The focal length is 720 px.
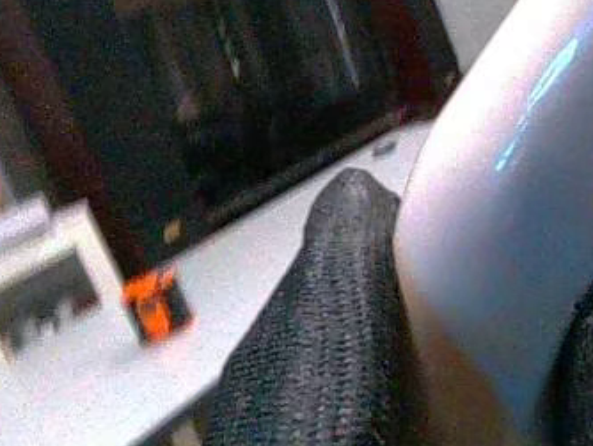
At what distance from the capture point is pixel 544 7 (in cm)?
6.6

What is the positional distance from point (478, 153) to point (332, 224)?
20mm

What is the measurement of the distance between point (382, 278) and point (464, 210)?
11mm

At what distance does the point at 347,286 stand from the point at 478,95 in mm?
23

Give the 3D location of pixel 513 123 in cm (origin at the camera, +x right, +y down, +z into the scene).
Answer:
(2.1, -1.0, 6.7)

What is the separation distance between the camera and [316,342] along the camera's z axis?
64mm

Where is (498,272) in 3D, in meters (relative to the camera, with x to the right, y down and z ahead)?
(0.020, 0.005, 0.069)

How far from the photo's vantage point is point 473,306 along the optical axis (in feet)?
0.231

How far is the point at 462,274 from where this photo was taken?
0.230ft

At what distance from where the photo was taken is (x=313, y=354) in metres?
0.063

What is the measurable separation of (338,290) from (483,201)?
1.6 cm

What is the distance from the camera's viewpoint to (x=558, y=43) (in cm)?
6.4

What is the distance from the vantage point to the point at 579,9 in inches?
2.47

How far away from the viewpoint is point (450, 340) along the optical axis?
0.072 meters

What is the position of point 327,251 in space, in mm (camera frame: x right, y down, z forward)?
(3, 3, 76)

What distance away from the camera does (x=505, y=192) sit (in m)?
0.067
